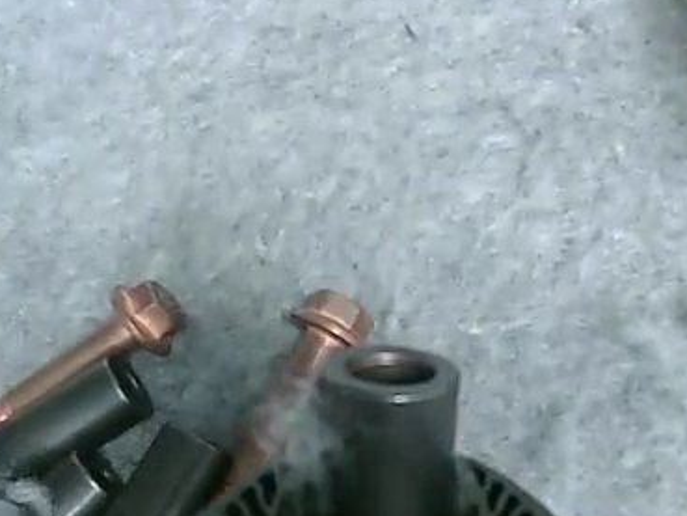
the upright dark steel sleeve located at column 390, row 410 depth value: 4 inches
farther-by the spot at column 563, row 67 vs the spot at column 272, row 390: 1 inch
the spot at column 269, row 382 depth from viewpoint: 8 inches
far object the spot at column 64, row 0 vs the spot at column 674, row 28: the spot at column 64, row 0
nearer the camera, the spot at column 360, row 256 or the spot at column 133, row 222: the spot at column 360, row 256
